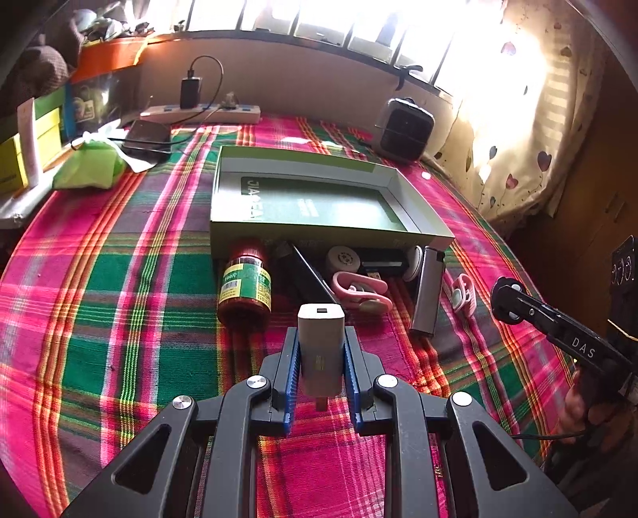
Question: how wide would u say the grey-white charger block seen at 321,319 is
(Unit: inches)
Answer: Just about 0.7 in.

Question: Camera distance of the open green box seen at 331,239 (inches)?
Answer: Somewhere near 7.6 in.

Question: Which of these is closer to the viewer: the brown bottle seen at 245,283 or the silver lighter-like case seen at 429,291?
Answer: That would be the brown bottle.

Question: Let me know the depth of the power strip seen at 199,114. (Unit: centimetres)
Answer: Around 36.5 cm.

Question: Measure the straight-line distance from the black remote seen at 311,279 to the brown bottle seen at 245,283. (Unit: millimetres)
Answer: About 43 mm apart.

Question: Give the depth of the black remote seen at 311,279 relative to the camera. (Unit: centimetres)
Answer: Looks like 15.8 cm.

